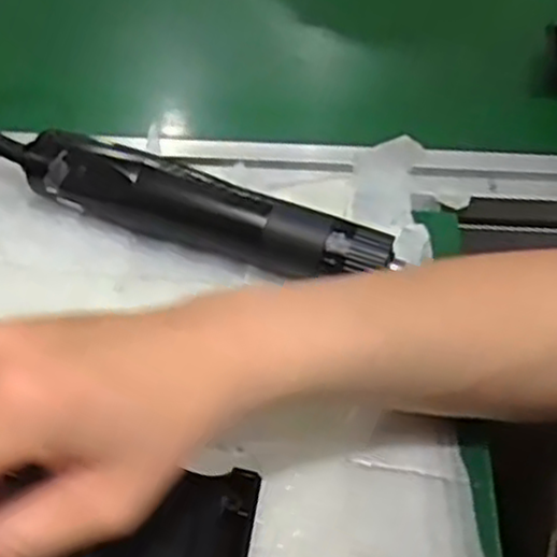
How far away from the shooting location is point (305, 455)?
0.346 m

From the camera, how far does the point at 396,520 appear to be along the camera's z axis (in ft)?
1.074

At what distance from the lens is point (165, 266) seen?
0.414m

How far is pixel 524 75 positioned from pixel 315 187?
0.618 feet

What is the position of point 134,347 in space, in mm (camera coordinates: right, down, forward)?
(-44, 21, 232)

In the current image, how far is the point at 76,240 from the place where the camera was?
0.419 meters

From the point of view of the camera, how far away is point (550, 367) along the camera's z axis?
1.083ft

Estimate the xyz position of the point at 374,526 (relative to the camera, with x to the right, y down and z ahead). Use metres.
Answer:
(0.040, 0.105, 0.324)

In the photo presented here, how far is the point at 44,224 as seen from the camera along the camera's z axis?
42.3 centimetres

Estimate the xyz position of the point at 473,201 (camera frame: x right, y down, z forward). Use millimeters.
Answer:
(110, -41, 483)

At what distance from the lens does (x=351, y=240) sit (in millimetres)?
399

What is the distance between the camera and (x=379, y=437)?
1.165 ft

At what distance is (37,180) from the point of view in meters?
0.417
